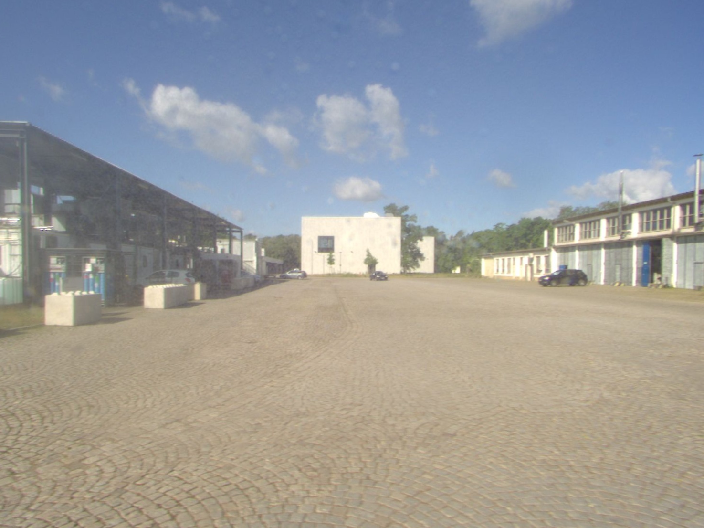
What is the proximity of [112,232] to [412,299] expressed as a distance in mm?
19731

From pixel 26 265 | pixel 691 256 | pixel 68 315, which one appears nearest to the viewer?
pixel 68 315

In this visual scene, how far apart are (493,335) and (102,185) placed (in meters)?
28.1

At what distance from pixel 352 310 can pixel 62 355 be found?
13.0 metres

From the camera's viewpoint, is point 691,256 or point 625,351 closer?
point 625,351

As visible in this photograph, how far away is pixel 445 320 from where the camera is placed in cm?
1489

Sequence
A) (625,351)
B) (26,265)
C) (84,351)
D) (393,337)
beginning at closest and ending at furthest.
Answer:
(84,351)
(625,351)
(393,337)
(26,265)

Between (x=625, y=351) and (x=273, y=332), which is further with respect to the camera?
(x=273, y=332)

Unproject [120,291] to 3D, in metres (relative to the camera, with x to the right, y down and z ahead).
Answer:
(-10.07, 1.16, 19.50)

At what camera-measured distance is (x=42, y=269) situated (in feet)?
59.1

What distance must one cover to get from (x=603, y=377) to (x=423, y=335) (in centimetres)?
482

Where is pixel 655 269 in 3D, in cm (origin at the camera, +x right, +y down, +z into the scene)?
(2809, 51, 4639)

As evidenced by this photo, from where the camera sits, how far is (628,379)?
6695 millimetres

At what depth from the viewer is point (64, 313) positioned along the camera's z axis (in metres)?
12.1

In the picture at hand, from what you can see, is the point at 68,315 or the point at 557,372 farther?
the point at 68,315

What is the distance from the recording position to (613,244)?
49556 mm

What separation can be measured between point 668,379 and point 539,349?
263 centimetres

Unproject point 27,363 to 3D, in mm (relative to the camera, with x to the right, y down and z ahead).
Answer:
(-5308, 1567, 7188)

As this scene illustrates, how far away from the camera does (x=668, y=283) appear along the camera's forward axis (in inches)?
1614

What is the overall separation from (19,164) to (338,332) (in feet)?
55.4

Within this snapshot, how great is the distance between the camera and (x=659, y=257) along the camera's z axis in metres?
46.2

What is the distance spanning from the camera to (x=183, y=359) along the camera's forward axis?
27.2 ft

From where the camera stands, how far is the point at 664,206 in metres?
42.5
